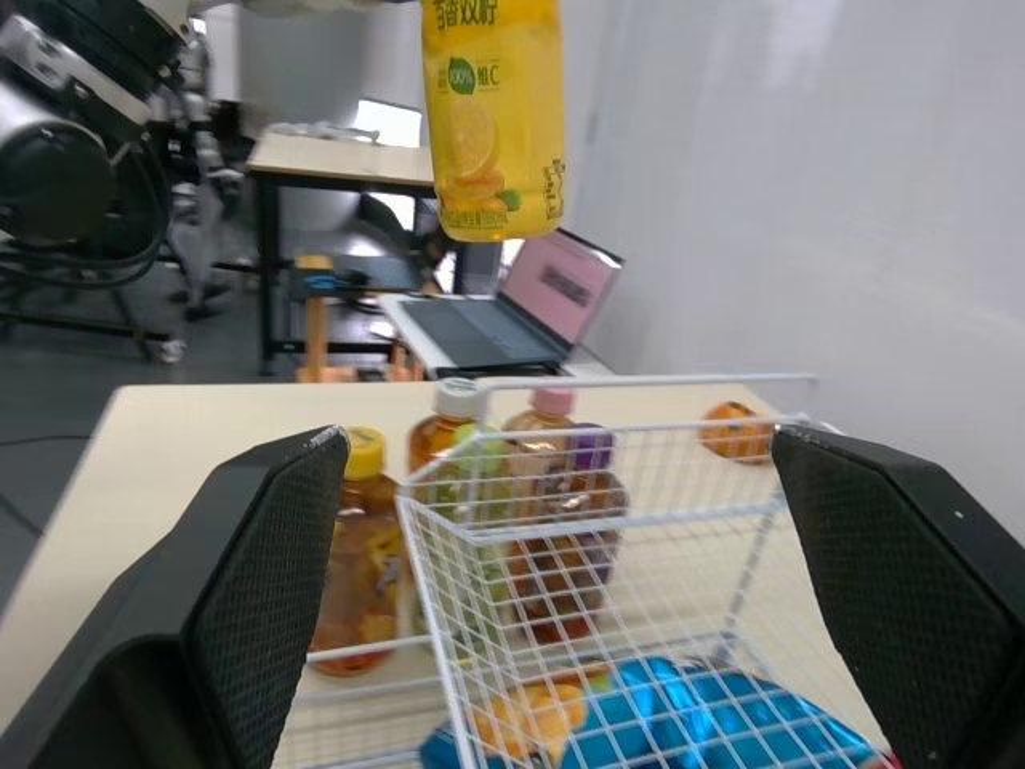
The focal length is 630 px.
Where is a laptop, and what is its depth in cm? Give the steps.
Position in the image: (542, 324)
Edge pixels: (446, 352), (622, 263)
Apparent size = √((622 - 446)² + (352 - 263)²) = 197 px
Actual size ≈ 35.8 cm
Depth = focal length × actual size / apparent size = 630 × 35.8 / 197 = 114.5 cm
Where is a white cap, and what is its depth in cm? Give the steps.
Position in the image: (457, 399)
Edge pixels: (436, 398), (481, 398)
Apparent size = 481 - 436 = 45 px
Actual size ≈ 2.9 cm
Depth = focal length × actual size / apparent size = 630 × 2.9 / 45 = 40.6 cm
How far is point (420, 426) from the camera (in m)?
0.43
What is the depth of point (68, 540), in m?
0.46
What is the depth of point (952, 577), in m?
0.06
